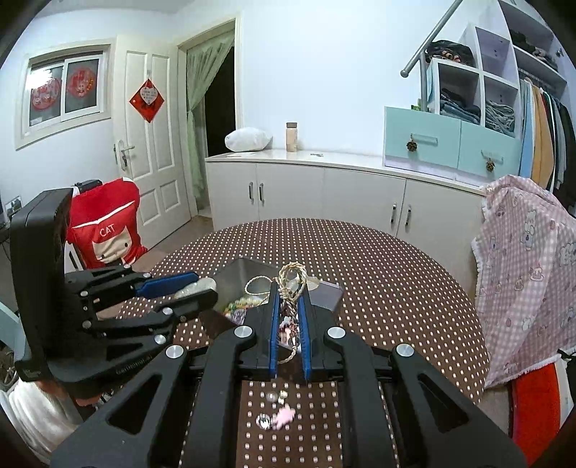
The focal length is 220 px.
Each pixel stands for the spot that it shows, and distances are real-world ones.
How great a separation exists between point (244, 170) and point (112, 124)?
120.7 centimetres

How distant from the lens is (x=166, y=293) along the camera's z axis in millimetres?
168

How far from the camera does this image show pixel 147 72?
1253 mm

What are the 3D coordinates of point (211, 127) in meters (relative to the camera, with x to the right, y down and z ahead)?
(-0.850, -1.205, 2.188)

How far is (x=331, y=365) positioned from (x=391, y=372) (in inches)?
0.88

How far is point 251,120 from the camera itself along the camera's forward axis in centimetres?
151.8

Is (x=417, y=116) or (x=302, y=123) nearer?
(x=417, y=116)

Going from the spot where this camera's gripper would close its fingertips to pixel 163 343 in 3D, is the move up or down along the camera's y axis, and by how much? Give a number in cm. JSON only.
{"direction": "down", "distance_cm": 2.5}

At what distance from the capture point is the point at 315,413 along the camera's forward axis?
0.520 feet

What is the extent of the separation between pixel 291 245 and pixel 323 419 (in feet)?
1.064

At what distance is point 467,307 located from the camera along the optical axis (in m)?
0.247

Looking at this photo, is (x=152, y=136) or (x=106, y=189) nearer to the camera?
(x=106, y=189)

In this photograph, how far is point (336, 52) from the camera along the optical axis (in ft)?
3.376

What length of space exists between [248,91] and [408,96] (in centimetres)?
112.8

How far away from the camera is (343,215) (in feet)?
3.365

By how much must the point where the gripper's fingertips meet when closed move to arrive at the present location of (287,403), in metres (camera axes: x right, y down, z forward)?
(-0.001, 0.124, 0.040)

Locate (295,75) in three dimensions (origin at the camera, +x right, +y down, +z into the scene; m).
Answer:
(0.057, -1.072, 1.216)

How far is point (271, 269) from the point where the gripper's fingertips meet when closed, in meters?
0.135

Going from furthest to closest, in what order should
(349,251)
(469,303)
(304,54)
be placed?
1. (304,54)
2. (349,251)
3. (469,303)

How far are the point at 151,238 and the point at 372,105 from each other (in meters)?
2.049

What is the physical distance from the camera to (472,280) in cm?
81.6

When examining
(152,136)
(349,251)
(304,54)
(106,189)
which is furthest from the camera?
(152,136)

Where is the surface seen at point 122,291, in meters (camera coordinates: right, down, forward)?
(-0.135, 0.046, 0.142)

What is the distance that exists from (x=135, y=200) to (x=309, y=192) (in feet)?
2.751

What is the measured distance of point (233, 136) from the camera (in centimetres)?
138.2

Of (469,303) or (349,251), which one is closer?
(469,303)

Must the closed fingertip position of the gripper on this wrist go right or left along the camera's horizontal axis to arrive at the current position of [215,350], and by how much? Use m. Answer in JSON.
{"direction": "left", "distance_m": 0.026}
